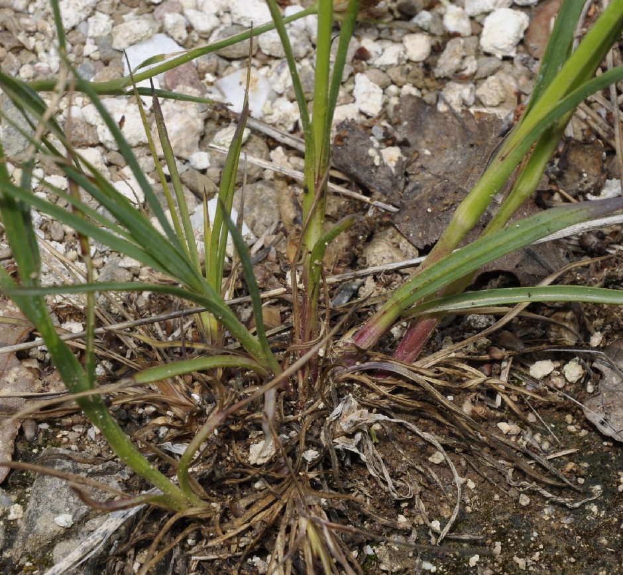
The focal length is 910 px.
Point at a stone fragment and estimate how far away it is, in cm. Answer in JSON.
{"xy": [117, 114], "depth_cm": 27.8}
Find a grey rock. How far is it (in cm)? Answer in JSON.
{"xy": [56, 502], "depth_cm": 22.0}
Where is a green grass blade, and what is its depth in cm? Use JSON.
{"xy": [225, 200], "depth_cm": 21.9}
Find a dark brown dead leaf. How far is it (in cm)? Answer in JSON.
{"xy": [438, 165], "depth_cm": 27.5}
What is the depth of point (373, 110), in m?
0.286
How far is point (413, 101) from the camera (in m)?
0.286
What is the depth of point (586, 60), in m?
0.186
